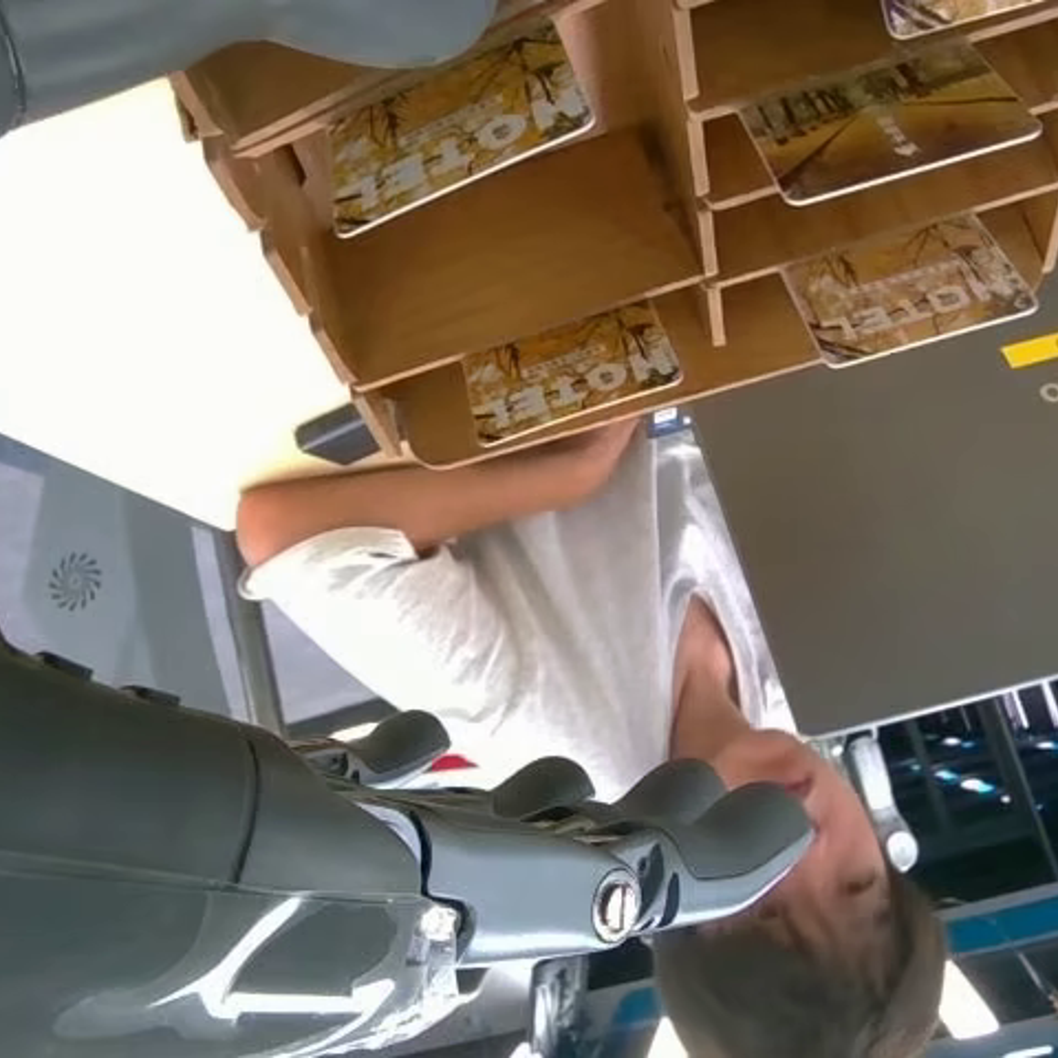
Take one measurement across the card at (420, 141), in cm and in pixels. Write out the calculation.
Physical size ≈ 5.0 cm
Edges: (334, 179), (574, 73)
Size in the image = √((574 − 334)² + (179 − 73)²) = 262 px
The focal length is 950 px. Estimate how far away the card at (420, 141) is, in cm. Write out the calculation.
Depth = focal length × physical size ÷ size in the image = 950 × 5.0 ÷ 262 = 18.1 cm
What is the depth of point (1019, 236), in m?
0.242
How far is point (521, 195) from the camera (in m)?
0.250
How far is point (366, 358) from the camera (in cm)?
24.3
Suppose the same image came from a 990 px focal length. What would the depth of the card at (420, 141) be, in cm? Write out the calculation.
Depth = focal length × physical size ÷ size in the image = 990 × 5.0 ÷ 262 = 18.9 cm
